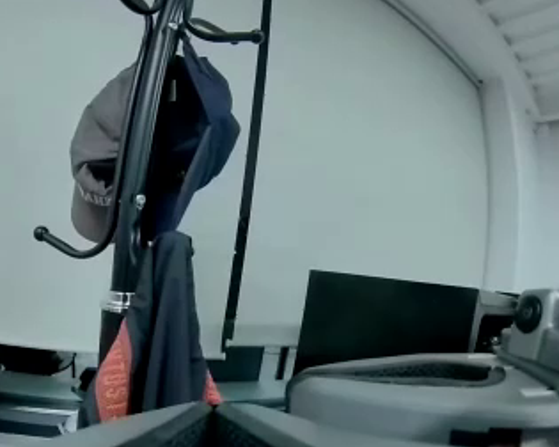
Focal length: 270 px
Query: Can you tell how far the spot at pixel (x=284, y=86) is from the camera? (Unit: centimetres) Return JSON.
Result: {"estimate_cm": 90.2}
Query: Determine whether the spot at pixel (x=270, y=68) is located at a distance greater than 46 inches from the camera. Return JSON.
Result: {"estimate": false}
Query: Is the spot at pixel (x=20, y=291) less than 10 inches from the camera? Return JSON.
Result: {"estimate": false}
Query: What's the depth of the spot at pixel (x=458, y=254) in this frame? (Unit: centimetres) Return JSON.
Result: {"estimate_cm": 138.4}
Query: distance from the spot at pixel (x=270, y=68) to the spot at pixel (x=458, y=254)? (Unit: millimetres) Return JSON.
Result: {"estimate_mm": 1289}
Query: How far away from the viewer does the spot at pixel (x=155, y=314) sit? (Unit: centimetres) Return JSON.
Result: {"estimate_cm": 16.2}
